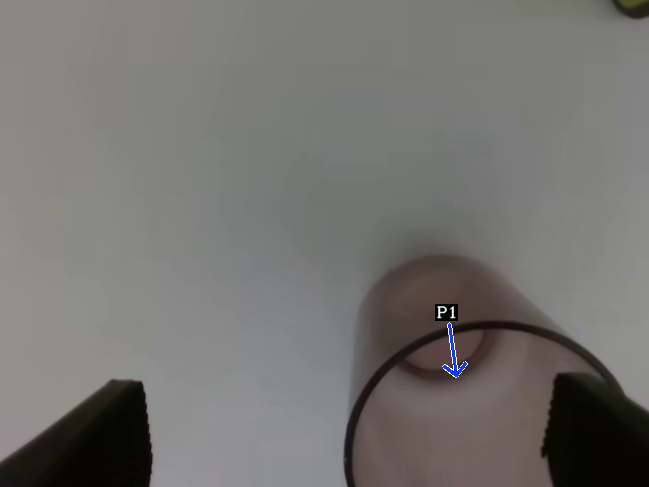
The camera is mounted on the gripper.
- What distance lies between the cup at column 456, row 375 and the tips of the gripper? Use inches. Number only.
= 5.1
